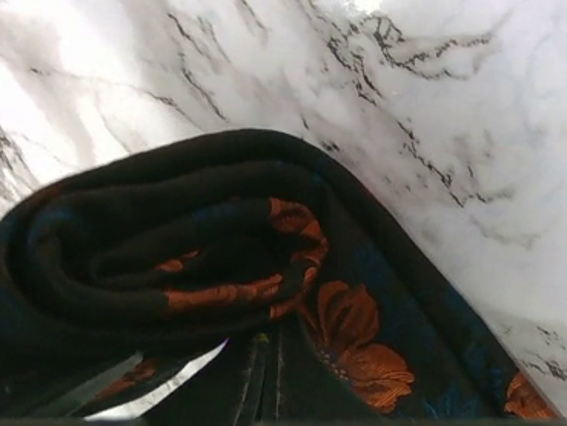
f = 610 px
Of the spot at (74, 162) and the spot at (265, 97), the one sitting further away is the spot at (74, 162).
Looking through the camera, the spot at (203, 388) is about 9cm away.
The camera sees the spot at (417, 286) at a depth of 14cm.
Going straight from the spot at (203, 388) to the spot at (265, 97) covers 8cm.
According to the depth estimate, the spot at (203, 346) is 11cm from the camera.
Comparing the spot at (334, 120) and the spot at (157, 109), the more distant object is the spot at (157, 109).
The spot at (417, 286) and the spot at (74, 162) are 12cm apart.
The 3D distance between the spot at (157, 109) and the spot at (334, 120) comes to 6cm.
